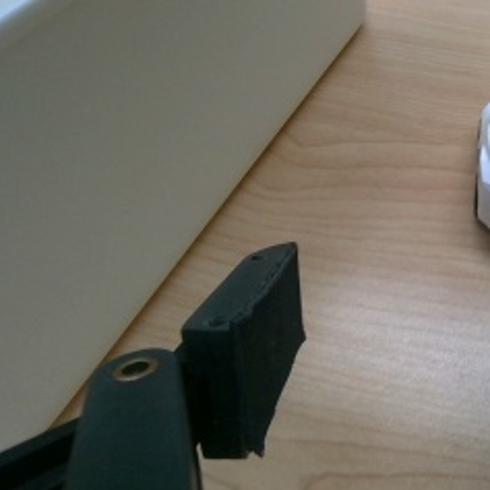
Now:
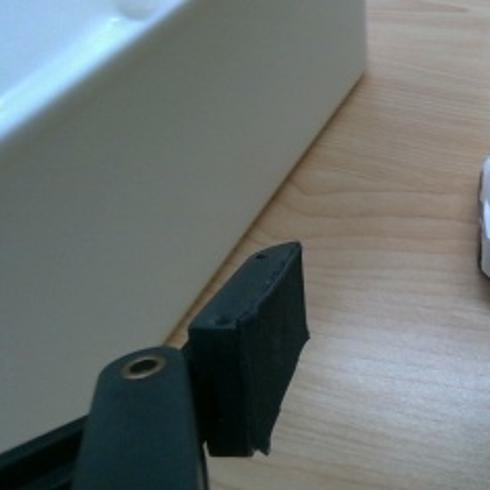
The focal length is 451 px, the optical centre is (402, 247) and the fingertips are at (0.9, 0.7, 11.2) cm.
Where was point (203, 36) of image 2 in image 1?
out of view
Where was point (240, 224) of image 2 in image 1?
[232, 178]
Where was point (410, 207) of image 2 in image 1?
[407, 158]
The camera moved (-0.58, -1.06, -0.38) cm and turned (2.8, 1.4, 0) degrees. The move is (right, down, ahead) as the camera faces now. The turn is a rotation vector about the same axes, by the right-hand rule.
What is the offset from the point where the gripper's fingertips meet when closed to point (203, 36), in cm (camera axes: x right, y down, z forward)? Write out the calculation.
Match in image 1: out of view, so can't triangulate
Depth ≈ 12.4 cm
Right of the camera = (x - centre x) * depth / focal length = (203 - 402) * 12.4 / 451 = -5.5 cm
Down from the camera = (y - centre y) * depth / focal length = (36 - 247) * 12.4 / 451 = -5.8 cm
Offset = (right, down, depth) - fingertips = (-5.5, -5.8, 12.4) - (0.9, 0.7, 11.2) = (-6.4, -6.5, 1.2) cm
Between the fingers? no
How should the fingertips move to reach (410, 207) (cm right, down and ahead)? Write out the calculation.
Match in image 1: (407, 158)
Lens distortion: small
With the camera's turn undone = (407, 158) rotated by (-2.8, -1.4, 0) degrees = (396, 181)
Shift in y = 181 - 207 = -26 px
Pixels from centre = 181 - 247 = -66 px
Depth = (focal length * move down - pixels from centre * move ahead) / shift = (451 * (-1.06) - (-66) * (-0.38)) / (-26) = (-478.06 - 25.08) / (-26) = -503.14 / (-26) = 19.4 cm
Right of the camera = (x - centre x) * depth / focal length = (410 - 402) * 19.4 / 451 = 0.3 cm
Down from the camera = (y - centre y) * depth / focal length = (207 - 247) * 19.4 / 451 = -1.7 cm
Offset = (right, down, depth) - fingertips = (0.3, -1.7, 19.4) - (0.9, 0.7, 11.2) = (-0.6, -2.4, 8.2) cm
Between the fingers? no
